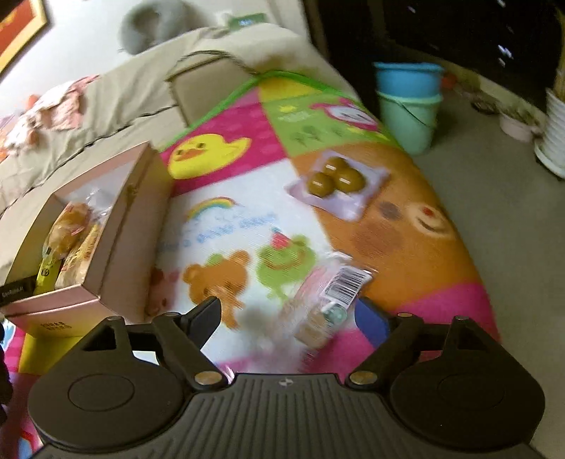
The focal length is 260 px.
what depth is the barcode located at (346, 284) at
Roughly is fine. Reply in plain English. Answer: Looks like 17 cm.
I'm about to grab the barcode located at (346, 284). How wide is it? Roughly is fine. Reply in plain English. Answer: That'd be about 2 cm.
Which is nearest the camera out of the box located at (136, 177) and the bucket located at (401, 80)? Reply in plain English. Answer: Closer: the box
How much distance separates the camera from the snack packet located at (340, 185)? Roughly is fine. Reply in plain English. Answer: Roughly 22 cm from the viewpoint.
